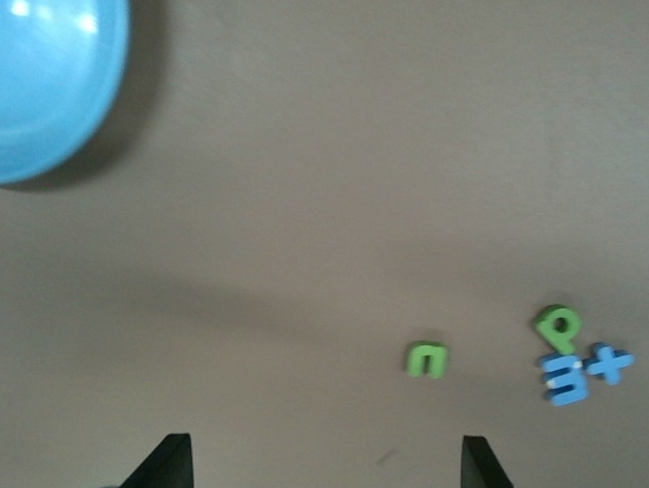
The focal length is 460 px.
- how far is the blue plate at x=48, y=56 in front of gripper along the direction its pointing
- 11 centimeters.
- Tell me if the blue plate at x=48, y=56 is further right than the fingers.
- no
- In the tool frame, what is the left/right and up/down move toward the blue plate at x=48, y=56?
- Left: 17 centimeters / up: 19 centimeters.
